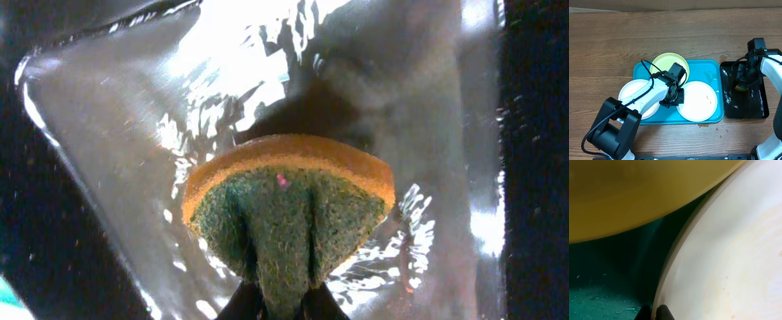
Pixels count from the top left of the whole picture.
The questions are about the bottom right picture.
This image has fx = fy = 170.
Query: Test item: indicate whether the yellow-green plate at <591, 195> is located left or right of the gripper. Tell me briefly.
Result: The yellow-green plate at <591, 195> is positioned to the gripper's left.
